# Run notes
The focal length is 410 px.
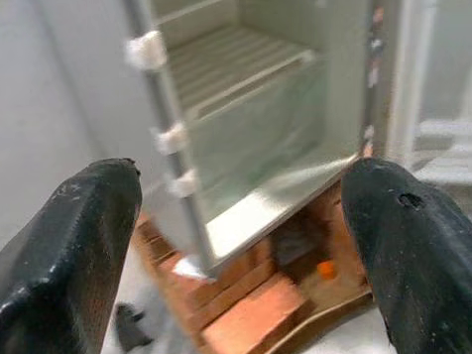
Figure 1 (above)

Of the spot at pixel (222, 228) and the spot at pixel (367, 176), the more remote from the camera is the spot at pixel (222, 228).
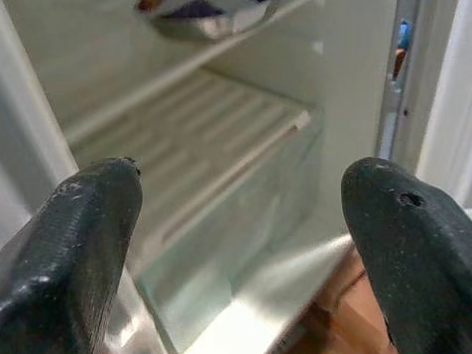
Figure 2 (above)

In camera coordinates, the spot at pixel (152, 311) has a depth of four hundred eighty-two millimetres.
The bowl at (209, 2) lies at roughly three hundred ninety millimetres from the camera.
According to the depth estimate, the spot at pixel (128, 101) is three hundred thirty-six millimetres from the camera.
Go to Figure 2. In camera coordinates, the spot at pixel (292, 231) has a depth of seven hundred thirty-five millimetres.
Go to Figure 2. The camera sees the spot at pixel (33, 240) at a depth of sixty-two millimetres.
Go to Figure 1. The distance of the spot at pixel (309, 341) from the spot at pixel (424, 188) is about eight hundred ninety-six millimetres.
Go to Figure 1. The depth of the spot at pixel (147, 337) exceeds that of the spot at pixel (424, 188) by eight hundred fifty-six millimetres.
